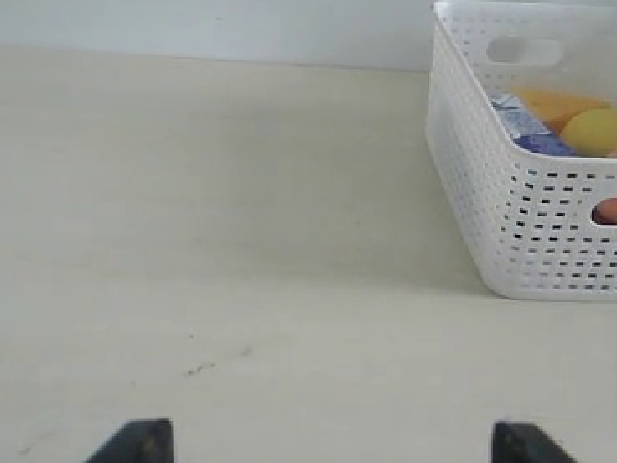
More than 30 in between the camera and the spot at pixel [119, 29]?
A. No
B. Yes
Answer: A.
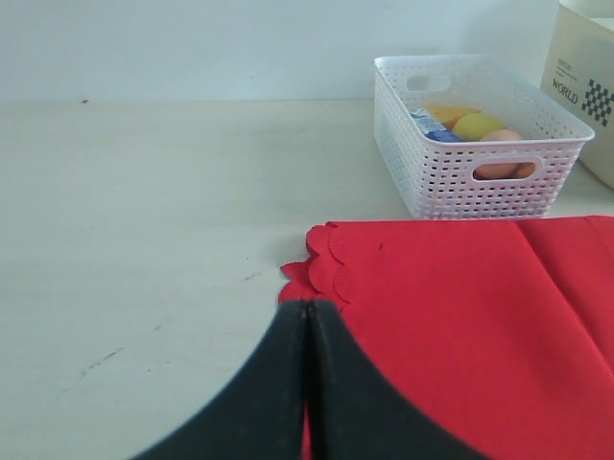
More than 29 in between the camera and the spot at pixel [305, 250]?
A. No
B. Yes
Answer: A.
